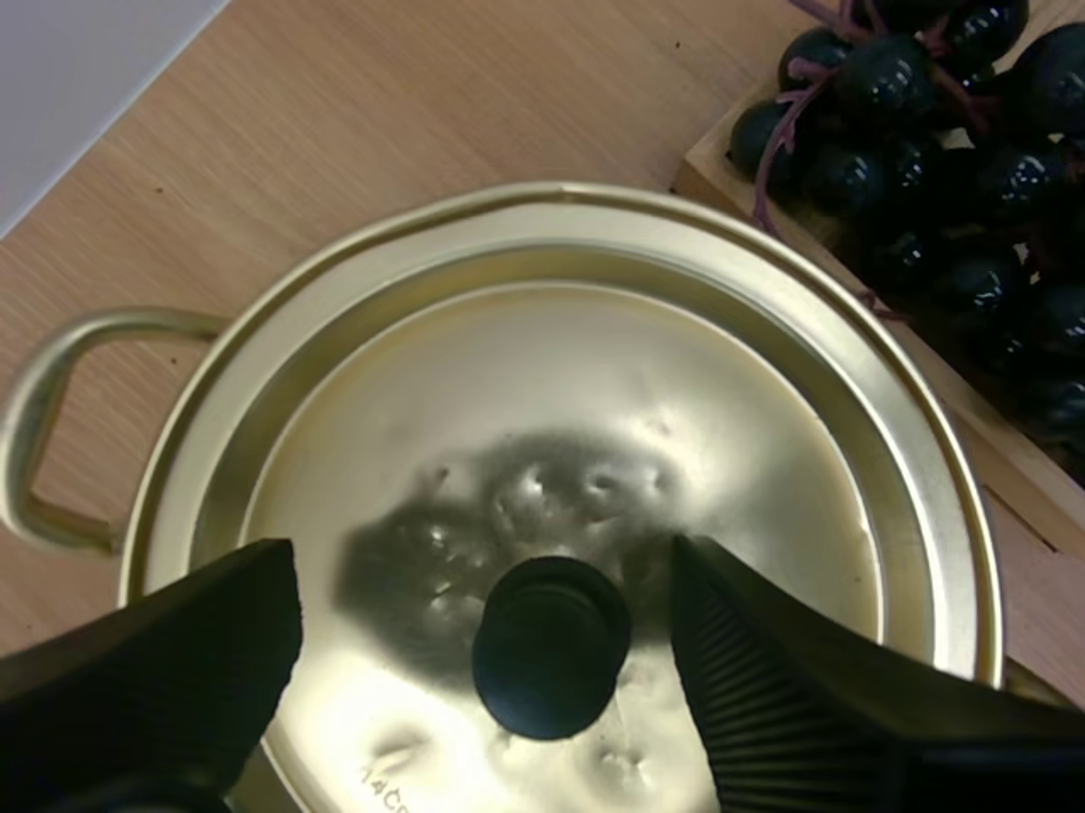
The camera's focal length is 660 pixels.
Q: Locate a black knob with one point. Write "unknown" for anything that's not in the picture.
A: (551,647)
